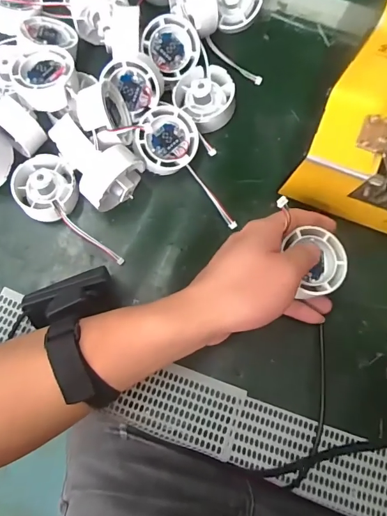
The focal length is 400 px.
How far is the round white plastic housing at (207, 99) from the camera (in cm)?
35.8
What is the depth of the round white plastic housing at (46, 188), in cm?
35.0
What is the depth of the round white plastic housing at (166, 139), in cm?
34.9
